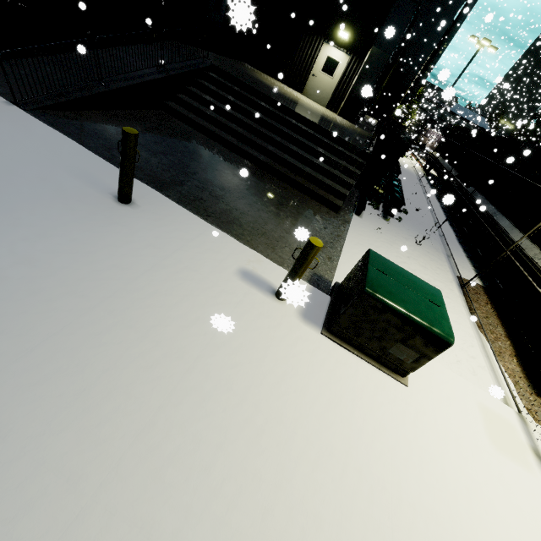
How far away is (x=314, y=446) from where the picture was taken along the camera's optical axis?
9.40ft

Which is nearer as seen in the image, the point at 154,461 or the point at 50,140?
the point at 154,461

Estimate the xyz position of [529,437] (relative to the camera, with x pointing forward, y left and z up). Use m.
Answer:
(4.35, -4.17, -2.69)

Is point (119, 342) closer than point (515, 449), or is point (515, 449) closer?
point (119, 342)

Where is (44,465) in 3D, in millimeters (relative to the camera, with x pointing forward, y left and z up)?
(1972, 1648, -1420)

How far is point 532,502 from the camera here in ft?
11.4

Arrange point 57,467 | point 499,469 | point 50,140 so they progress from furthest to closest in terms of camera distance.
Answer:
point 50,140 > point 499,469 > point 57,467

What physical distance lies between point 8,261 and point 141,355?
1.81m

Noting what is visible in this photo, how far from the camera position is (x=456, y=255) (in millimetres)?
10102

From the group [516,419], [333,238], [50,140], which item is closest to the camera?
[516,419]

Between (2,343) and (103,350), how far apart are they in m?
0.78

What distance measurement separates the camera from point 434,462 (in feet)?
10.8

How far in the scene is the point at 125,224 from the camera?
4.10 m

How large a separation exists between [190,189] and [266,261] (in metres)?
2.43

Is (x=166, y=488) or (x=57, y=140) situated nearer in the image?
(x=166, y=488)

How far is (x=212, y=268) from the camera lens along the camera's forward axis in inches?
165

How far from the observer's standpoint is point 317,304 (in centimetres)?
458

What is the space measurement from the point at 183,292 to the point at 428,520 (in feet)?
12.1

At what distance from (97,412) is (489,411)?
220 inches

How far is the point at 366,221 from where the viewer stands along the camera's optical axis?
29.8 feet

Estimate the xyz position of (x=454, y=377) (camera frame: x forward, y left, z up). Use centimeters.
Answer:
(468, -318, -185)

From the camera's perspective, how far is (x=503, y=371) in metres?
5.49

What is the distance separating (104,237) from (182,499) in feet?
10.5
